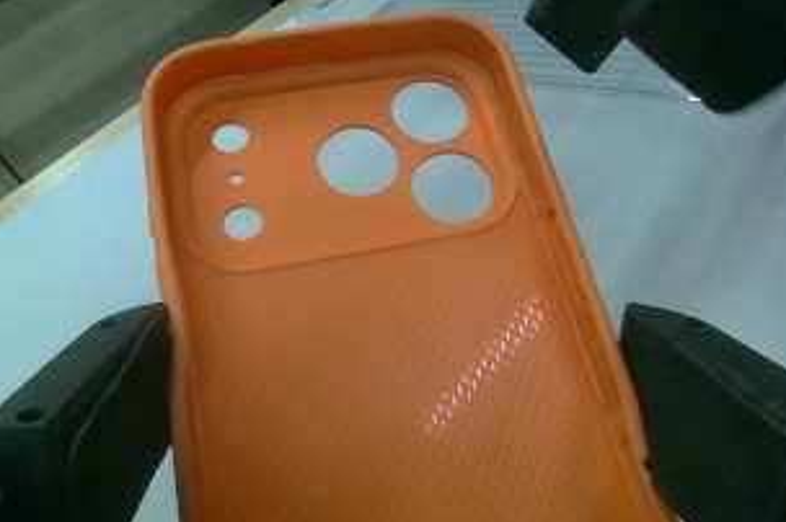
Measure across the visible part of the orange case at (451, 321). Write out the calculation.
True span ≈ 6.8 cm
Endpoints: (177, 349), (601, 307)
Span in pixels = √((601 - 177)² + (349 - 307)²) = 426 px
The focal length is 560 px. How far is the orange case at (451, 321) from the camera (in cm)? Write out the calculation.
Depth = focal length × true span / span in pixels = 560 × 6.8 / 426 = 8.9 cm
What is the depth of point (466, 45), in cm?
10.9
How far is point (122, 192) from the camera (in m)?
0.344
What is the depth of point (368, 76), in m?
0.113
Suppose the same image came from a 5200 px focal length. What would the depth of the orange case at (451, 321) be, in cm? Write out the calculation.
Depth = focal length × true span / span in pixels = 5200 × 6.8 / 426 = 83.0 cm
